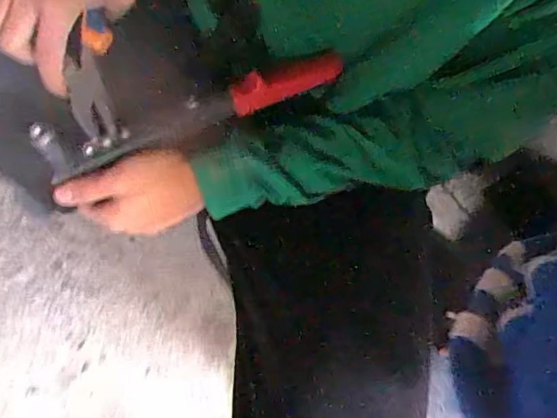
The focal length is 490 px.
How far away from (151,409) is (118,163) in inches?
18.09

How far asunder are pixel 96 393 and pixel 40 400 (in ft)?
0.257

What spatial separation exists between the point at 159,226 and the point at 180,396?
0.391 m

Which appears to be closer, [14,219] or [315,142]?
[315,142]

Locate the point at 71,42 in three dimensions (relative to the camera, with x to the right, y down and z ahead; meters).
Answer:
(-0.165, -0.132, 0.392)

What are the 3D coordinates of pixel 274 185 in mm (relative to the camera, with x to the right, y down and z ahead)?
(-3, -19, 399)

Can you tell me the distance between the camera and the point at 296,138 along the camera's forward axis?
402 millimetres

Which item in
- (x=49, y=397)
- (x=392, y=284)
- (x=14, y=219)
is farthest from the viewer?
(x=14, y=219)

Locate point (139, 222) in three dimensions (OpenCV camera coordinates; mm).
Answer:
(-119, 12, 419)

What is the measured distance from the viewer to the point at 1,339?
735 millimetres

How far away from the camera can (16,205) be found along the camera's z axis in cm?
79.2

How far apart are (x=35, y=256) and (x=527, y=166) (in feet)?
2.347

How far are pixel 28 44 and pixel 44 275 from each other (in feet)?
1.535

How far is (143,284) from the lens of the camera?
765mm

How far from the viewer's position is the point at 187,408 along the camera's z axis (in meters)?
0.711

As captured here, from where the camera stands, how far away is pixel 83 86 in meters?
0.392

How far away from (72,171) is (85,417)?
0.476 meters

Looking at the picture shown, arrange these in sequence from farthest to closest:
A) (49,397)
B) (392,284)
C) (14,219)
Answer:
(14,219) → (49,397) → (392,284)

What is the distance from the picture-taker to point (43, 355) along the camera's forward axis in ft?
2.390

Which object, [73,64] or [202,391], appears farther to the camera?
[202,391]

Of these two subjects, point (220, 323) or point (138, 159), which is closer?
point (138, 159)

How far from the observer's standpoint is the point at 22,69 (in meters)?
0.540

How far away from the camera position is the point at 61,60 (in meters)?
0.390
